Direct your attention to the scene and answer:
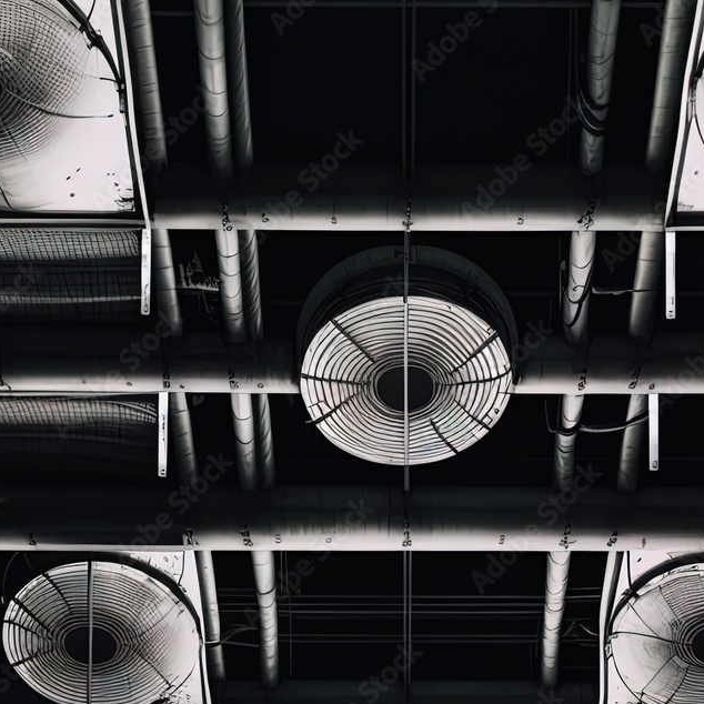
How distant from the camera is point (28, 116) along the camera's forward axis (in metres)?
7.17

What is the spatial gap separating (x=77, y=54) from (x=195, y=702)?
5.72 m

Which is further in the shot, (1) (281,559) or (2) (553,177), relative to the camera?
(1) (281,559)

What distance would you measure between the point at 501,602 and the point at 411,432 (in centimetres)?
317

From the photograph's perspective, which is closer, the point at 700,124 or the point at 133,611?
the point at 700,124

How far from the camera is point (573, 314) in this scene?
914 cm

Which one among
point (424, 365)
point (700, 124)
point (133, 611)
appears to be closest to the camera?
point (700, 124)

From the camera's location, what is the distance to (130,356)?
367 inches

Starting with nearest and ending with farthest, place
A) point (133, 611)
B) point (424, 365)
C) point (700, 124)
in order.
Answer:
point (700, 124) < point (424, 365) < point (133, 611)

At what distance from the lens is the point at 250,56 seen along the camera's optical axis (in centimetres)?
845

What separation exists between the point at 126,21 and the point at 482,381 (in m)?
2.90

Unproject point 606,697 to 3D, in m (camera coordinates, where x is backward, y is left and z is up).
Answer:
(-10.83, -1.94, -2.63)

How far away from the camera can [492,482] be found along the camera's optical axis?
10690 mm

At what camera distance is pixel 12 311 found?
362 inches

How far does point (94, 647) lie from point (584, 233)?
464 cm

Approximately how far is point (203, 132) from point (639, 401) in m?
3.50

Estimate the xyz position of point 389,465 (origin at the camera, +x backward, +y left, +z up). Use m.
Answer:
(-10.55, -0.27, -0.84)

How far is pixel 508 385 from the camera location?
864 cm

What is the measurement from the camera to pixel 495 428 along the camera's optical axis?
34.8 feet

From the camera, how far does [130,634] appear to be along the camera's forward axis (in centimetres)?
1031

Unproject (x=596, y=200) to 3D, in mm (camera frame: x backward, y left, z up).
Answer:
(-8279, -1414, 876)

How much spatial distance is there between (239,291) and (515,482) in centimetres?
291
